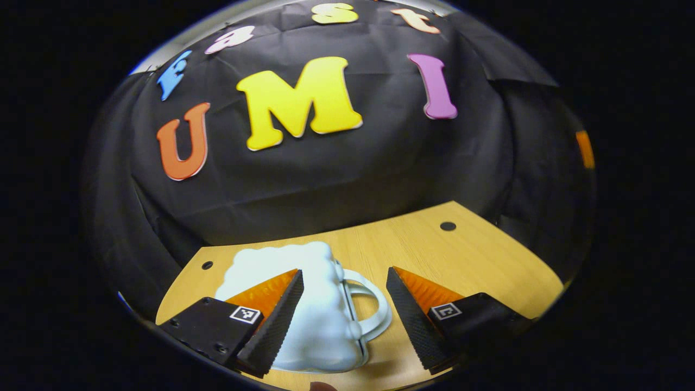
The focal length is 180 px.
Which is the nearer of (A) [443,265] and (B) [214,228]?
(A) [443,265]

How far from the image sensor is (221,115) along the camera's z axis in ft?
1.280

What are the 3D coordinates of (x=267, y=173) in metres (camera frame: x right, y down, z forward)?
(-0.235, -0.085, 0.477)

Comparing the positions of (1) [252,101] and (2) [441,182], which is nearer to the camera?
(1) [252,101]

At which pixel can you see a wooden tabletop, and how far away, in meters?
(467, 260), 0.313 meters

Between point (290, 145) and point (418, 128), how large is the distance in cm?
39.8

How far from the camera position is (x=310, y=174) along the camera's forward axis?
493 mm

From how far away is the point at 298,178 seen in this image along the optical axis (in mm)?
494

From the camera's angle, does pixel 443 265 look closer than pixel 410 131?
Yes

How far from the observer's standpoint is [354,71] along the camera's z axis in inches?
15.34

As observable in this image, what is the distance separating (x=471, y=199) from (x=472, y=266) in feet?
1.430

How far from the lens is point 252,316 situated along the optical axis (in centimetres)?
5.8

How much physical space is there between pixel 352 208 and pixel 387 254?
20.8cm

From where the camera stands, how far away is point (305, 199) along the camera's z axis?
51.9cm

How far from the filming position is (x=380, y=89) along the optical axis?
0.418 m

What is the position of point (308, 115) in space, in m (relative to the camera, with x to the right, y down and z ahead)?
(-0.107, -0.264, 0.430)

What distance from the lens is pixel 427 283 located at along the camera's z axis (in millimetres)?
102

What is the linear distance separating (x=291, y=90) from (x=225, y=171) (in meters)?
0.352
